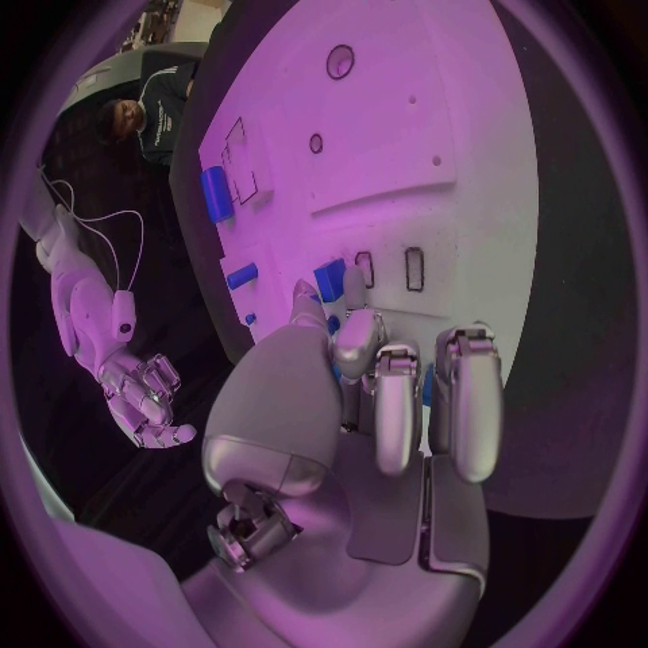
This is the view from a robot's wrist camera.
the point at (280,288) range from camera: 213 mm.
nearer of the point at (423,240) and the point at (280,286): The point at (423,240).
range to the point at (215,249): 305 mm.
lens-to-point at (273,189) distance: 159 mm.
